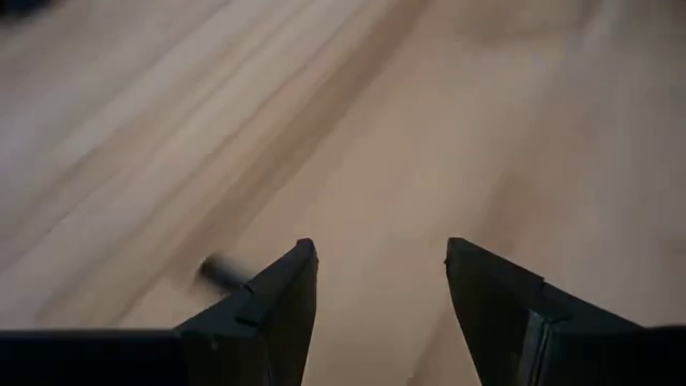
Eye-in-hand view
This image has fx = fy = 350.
Question: Guess how far point x=357, y=256 is from the lens. Use cm.
Answer: Point x=357, y=256 sits 19.3 cm from the camera.

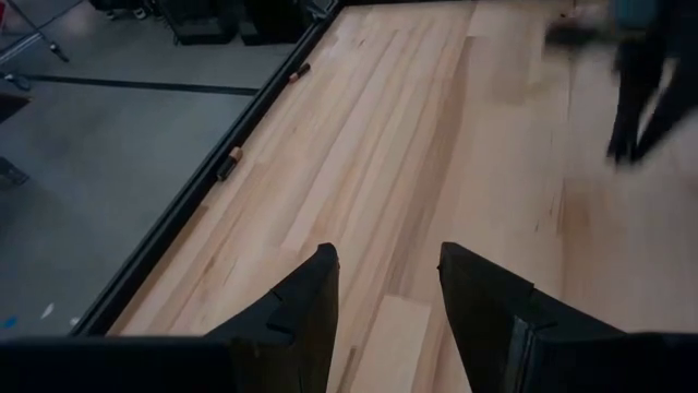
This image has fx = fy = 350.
Question: Guess how far point x=315, y=370 is from the lens. Use cm.
Answer: Point x=315, y=370 sits 7.4 cm from the camera.

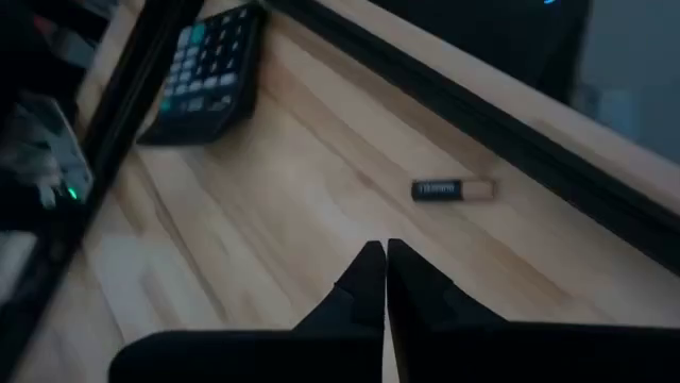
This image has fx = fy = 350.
Question: Guess how far point x=353, y=23 is from the lens. Use cm.
Answer: Point x=353, y=23 sits 25.1 cm from the camera.

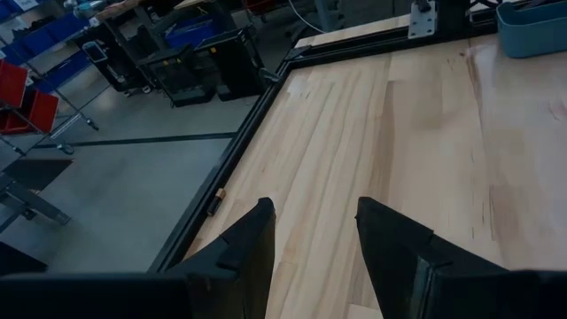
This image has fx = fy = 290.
Question: Guess how far point x=322, y=110 is from the lens. Use cm.
Answer: Point x=322, y=110 sits 56.4 cm from the camera.

